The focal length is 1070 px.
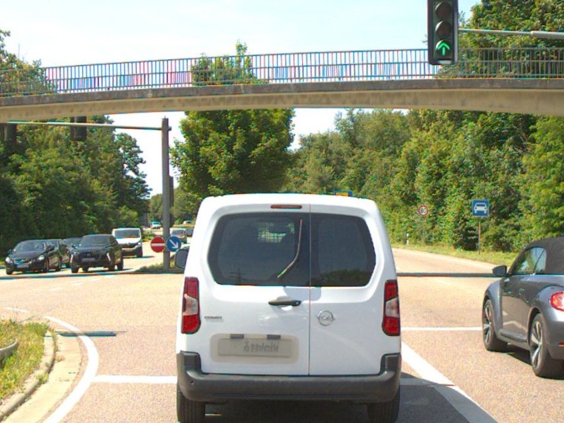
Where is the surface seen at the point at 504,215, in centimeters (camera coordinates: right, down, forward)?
(1186, 21, 5684)

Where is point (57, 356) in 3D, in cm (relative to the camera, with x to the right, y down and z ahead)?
(-269, 165, 1289)

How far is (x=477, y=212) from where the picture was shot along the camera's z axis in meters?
55.6

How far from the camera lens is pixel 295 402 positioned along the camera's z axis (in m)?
7.86

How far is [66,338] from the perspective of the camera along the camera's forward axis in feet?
50.6

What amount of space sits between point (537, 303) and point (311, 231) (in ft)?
13.0

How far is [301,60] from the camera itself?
36.7 m

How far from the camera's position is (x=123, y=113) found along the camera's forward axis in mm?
40309

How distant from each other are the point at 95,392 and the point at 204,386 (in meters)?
2.74

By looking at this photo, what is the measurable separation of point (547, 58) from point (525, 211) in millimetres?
16440

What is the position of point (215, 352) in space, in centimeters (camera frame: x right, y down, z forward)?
(-49, 99, 795)

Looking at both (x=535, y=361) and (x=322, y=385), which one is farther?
(x=535, y=361)

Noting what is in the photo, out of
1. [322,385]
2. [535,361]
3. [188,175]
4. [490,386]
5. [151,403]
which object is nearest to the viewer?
[322,385]

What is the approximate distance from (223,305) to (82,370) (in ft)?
14.5

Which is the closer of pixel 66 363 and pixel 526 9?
pixel 66 363

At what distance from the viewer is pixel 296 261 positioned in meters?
7.94

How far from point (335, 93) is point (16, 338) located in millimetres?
24336

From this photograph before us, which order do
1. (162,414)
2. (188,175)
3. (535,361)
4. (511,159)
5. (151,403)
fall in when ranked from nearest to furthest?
(162,414)
(151,403)
(535,361)
(188,175)
(511,159)

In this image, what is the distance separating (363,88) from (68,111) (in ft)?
37.6

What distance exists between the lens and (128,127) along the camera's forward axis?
138 ft

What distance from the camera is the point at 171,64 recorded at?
3819 cm

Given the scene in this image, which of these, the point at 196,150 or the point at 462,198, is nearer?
the point at 196,150

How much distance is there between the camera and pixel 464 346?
47.4 ft
